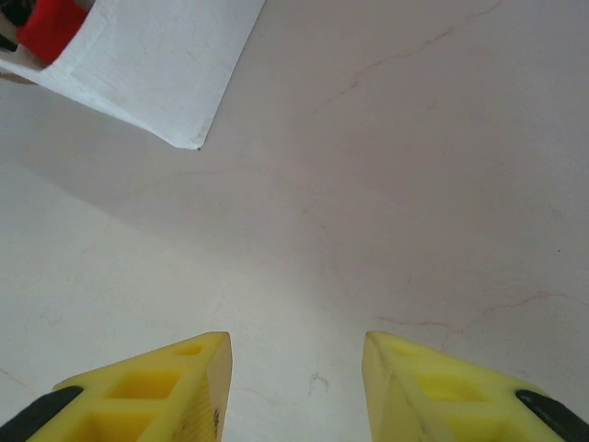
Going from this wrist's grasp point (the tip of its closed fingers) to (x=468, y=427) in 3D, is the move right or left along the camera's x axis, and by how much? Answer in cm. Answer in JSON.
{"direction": "right", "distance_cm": 2.8}

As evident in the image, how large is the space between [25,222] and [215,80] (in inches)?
8.14

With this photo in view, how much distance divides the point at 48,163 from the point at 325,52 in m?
0.252

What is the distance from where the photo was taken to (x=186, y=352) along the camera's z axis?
79mm

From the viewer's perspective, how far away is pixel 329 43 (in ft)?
0.810

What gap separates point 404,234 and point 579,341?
94 millimetres

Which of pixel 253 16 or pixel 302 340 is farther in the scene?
pixel 253 16

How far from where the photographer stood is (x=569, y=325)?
6.73 inches

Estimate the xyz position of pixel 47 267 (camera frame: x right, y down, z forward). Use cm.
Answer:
(-19.6, 3.7, 28.5)

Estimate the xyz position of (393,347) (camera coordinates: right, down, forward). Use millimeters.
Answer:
(23, 28, 81)

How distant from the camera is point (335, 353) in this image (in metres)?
0.202

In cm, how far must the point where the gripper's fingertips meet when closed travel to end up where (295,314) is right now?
12.2

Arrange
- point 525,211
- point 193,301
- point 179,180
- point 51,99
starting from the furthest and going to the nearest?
point 51,99
point 179,180
point 193,301
point 525,211

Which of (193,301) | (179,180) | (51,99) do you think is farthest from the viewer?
(51,99)

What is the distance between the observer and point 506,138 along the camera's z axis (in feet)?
0.648

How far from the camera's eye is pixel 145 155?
0.912 feet

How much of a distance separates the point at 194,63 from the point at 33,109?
208mm

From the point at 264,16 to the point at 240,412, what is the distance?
0.897 feet

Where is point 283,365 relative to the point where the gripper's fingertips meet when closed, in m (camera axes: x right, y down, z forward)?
(-0.007, 0.050, 0.116)

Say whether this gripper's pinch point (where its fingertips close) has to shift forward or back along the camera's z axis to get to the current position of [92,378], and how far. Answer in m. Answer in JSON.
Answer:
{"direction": "back", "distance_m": 0.027}

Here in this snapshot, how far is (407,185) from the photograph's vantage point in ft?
0.688

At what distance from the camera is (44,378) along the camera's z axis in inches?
10.34

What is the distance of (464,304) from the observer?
0.187 meters

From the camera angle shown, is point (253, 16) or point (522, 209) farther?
point (253, 16)

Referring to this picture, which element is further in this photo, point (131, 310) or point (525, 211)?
point (131, 310)

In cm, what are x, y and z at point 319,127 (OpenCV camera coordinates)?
(1.8, -6.1, 23.6)

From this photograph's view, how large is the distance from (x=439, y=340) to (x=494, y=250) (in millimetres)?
55
